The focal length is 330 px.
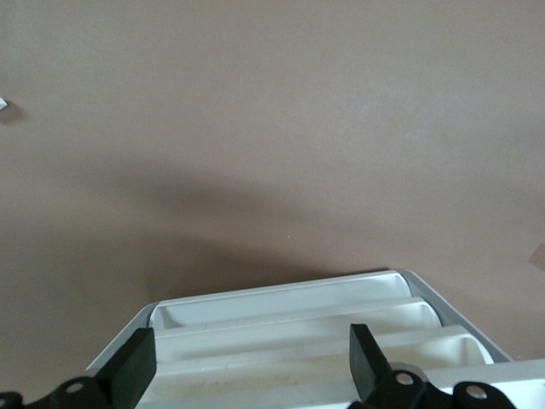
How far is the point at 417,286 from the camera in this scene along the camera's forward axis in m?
0.290

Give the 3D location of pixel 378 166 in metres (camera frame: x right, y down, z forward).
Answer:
(0.102, -0.041, 0.325)

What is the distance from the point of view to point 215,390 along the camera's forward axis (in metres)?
0.196

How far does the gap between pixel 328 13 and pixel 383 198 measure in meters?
0.182

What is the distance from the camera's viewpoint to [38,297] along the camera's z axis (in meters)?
0.356

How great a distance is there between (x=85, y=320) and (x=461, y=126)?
0.440 meters

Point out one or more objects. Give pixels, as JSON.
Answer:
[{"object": "drawer", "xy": [282, 310]}]

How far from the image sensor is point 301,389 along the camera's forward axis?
0.160m

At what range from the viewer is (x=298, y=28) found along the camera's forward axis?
0.995 feet

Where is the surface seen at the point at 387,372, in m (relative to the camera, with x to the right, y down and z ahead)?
(0.038, 0.056, 0.111)

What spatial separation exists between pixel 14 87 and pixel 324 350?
1.201ft

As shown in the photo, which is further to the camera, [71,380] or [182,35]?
[182,35]

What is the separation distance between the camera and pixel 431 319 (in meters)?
0.244

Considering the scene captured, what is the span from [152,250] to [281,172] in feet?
0.515

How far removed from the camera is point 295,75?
31.1 cm

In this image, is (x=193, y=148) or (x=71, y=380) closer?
(x=71, y=380)

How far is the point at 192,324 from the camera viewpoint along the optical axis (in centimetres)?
33.2

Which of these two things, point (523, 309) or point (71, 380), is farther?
point (523, 309)
